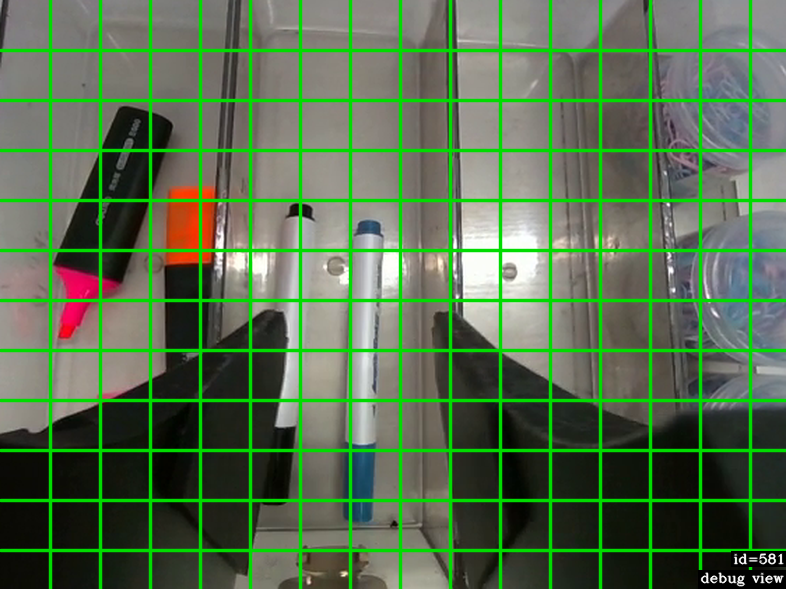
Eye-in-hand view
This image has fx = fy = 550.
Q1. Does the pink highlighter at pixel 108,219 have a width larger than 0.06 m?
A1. No

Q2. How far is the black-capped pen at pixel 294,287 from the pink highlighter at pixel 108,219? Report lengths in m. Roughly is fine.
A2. Looks like 0.08 m.

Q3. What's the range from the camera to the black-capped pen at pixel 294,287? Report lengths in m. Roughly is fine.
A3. Approximately 0.23 m.

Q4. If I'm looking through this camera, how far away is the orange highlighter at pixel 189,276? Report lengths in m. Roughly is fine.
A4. It's about 0.22 m away.

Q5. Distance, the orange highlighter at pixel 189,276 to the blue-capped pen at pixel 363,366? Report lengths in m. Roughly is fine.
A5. Just about 0.08 m.

